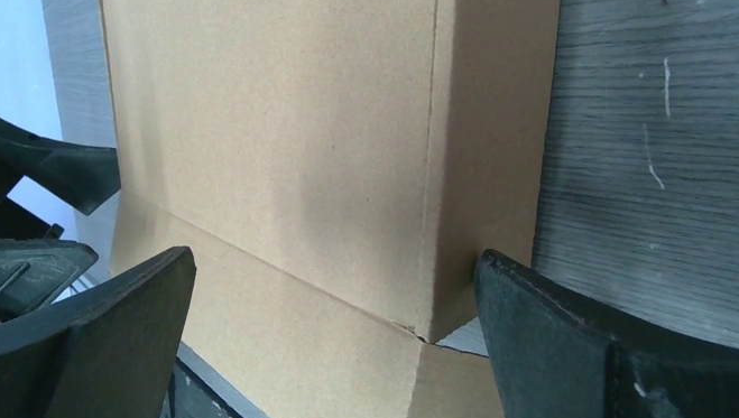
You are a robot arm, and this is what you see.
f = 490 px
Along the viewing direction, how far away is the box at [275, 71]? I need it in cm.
~16.9 cm

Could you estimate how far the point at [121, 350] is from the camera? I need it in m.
~0.099 m

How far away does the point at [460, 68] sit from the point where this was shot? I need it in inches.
~4.9 in

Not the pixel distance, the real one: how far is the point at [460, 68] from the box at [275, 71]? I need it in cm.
~7.3 cm

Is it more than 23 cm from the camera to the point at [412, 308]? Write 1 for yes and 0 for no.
0

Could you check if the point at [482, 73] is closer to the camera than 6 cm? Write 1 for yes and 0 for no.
0

